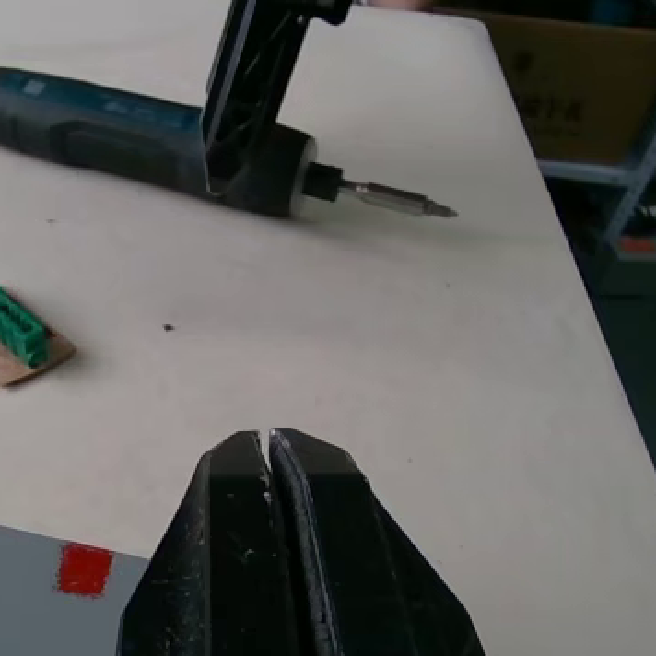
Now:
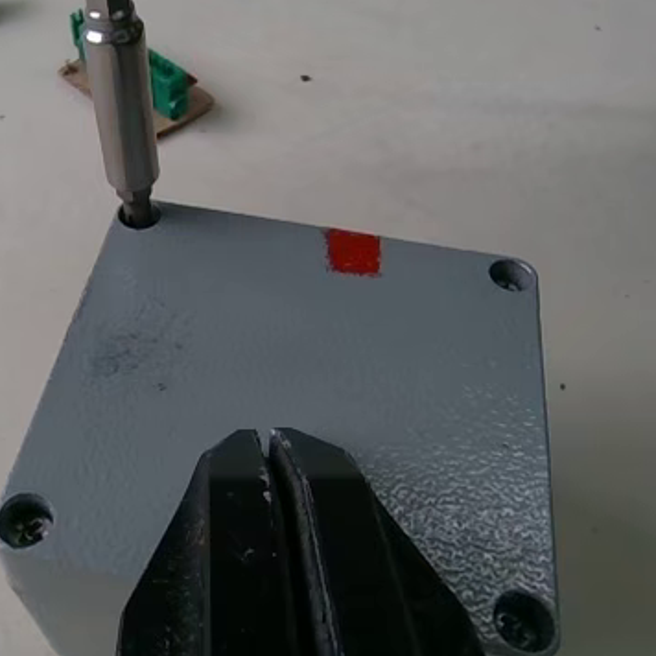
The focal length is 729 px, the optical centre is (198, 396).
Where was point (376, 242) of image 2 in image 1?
[109, 558]
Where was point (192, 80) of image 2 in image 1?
[50, 333]
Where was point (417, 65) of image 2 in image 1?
[275, 316]
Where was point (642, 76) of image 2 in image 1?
[484, 332]
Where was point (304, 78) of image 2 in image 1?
[167, 327]
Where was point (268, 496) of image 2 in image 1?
on the gripper
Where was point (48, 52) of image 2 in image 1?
out of view
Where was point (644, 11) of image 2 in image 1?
[493, 269]
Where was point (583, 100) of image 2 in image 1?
[426, 354]
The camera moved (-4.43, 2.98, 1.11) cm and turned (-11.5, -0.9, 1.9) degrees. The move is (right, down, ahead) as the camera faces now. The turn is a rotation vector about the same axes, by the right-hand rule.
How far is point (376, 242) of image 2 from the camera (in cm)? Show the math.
Same point in image 1: (109, 558)
Lens distortion: small
Without the rotation = (109, 558) rotated by (11.5, 0.9, -1.9) degrees = (126, 412)
Shift in x = 126 - 376 = -250 px
Pixels from centre = 126 - 198 = -72 px
Depth = (focal length * move right - pixels from centre * move ahead) / shift = (729 * (-4.43) - (-72) * 1.11) / (-250) = (-3229.47 - (-79.92)) / (-250) = -3149.55 / (-250) = 12.6 cm
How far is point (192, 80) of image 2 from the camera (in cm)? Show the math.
Same point in image 1: (50, 333)
Lens distortion: small
Without the rotation = (50, 333) rotated by (11.5, 0.9, -1.9) degrees = (52, 186)
Shift in x = 52 - 192 = -140 px
Pixels from centre = 52 - 198 = -146 px
Depth = (focal length * move right - pixels from centre * move ahead) / shift = (729 * (-4.43) - (-146) * 1.11) / (-140) = (-3229.47 - (-162.06)) / (-140) = -3067.41 / (-140) = 21.9 cm
